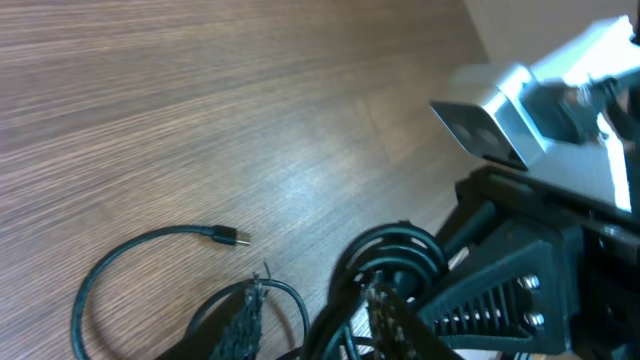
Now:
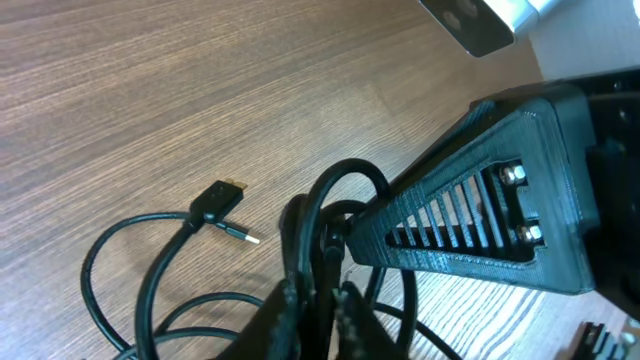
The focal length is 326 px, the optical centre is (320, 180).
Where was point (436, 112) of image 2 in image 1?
[412, 136]
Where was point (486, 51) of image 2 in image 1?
moved
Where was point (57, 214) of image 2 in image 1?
[20, 192]
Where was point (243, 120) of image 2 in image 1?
[243, 114]
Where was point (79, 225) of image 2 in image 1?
[49, 208]
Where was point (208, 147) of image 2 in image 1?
[206, 137]
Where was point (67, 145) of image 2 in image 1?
[41, 110]
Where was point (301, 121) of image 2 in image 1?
[298, 125]
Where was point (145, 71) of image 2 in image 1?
[143, 41]
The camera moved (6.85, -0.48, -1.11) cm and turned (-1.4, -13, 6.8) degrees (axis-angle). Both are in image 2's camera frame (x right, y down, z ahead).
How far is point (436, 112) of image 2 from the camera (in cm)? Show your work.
Match in image 1: (412, 136)
Lens distortion: small
With the camera's turn undone = (412, 136) rotated by (1.4, 13, -6.8) degrees = (492, 107)
Disparity in x = 492 − 436 = 56 px
Pixels from centre = 492 − 320 = 172 px
Depth = (focal length × move right − pixels from centre × move ahead) / disparity = (326 × 6.85 − 172 × (-1.11)) / 56 = (2233.1 − (-190.92)) / 56 = 2424.02 / 56 = 43.3 cm
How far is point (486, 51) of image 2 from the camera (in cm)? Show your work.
Match in image 1: it moved, so can't triangulate
Depth by eye ≈ 12.8 cm
